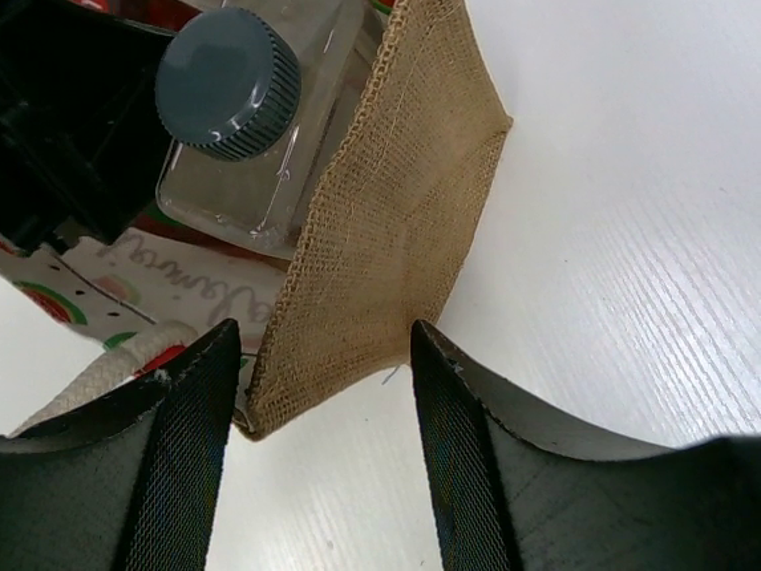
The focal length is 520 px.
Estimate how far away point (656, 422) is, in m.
0.232
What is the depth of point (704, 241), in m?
0.233
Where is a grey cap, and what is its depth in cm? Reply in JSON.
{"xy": [227, 76], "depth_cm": 11.8}
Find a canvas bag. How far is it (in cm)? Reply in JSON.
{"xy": [396, 206], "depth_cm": 17.8}
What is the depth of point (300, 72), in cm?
12.8
